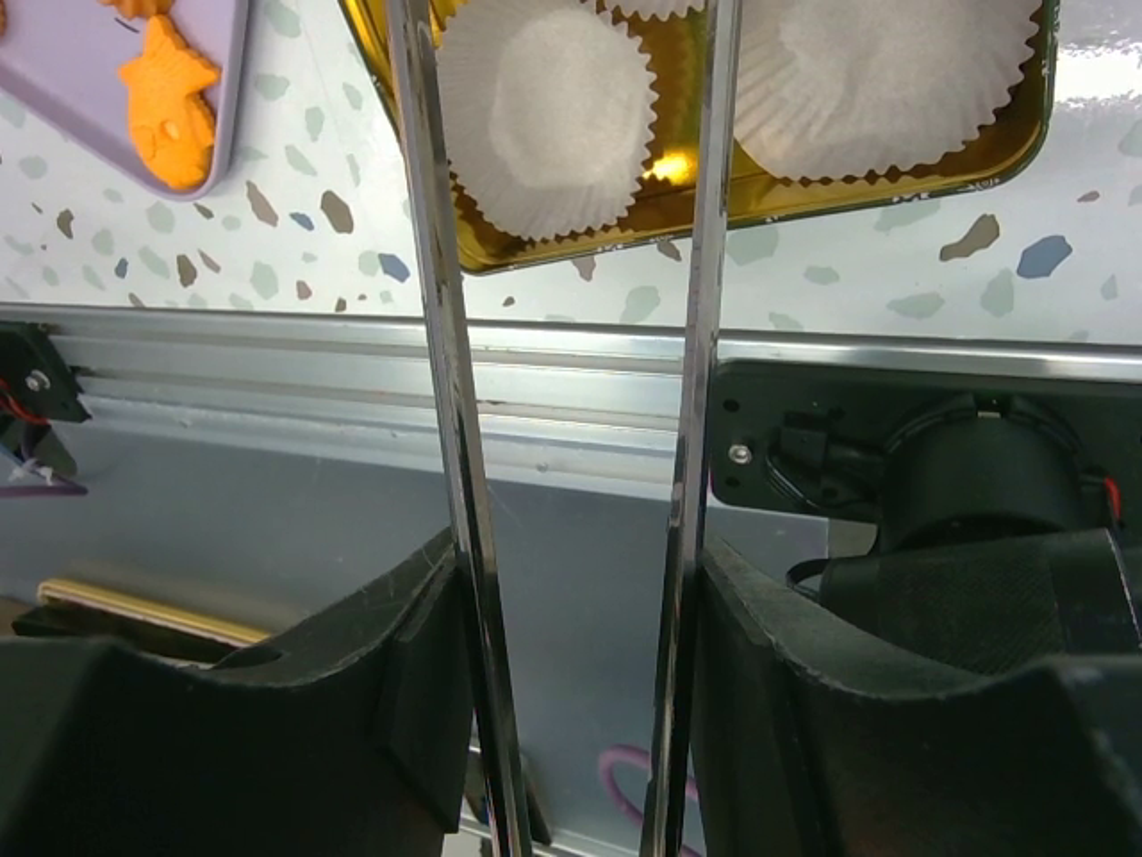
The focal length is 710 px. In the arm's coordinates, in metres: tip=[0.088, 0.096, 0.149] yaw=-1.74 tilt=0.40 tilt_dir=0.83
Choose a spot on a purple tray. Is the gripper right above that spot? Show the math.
Purple tray: at (65, 49)
Going straight down, the gripper lands at: (578, 524)
Offset right in the image ≈ -0.279 m
Offset up in the image ≈ 0.056 m
Image right, in the arm's axes = (cos(yaw), sin(yaw)) = (cos(-1.74), sin(-1.74)) = (-0.168, -0.986)
Image up, in the arm's axes = (-sin(yaw), cos(yaw)) = (0.986, -0.168)
Move = offset right · image right + offset up · image up = -0.279 · (-0.168, -0.986) + 0.056 · (0.986, -0.168) = (0.102, 0.266) m
Target = tip + move = (0.088, 0.096) + (0.102, 0.266) = (0.190, 0.362) m
Length of the move = √(0.102² + 0.266²) = 0.285 m
Lined up (within 0.02 m)? 0.285 ≥ 0.02, so no
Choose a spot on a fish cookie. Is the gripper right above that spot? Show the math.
Fish cookie: at (168, 115)
Going straight down, the gripper lands at: (578, 524)
Offset right in the image ≈ -0.218 m
Offset up in the image ≈ 0.038 m
Image right, in the arm's axes = (cos(yaw), sin(yaw)) = (cos(-1.74), sin(-1.74)) = (-0.168, -0.986)
Image up, in the arm's axes = (-sin(yaw), cos(yaw)) = (0.986, -0.168)
Move = offset right · image right + offset up · image up = -0.218 · (-0.168, -0.986) + 0.038 · (0.986, -0.168) = (0.074, 0.209) m
Target = tip + move = (0.088, 0.096) + (0.074, 0.209) = (0.162, 0.305) m
Length of the move = √(0.074² + 0.209²) = 0.222 m
Lined up (within 0.02 m)? 0.222 ≥ 0.02, so no
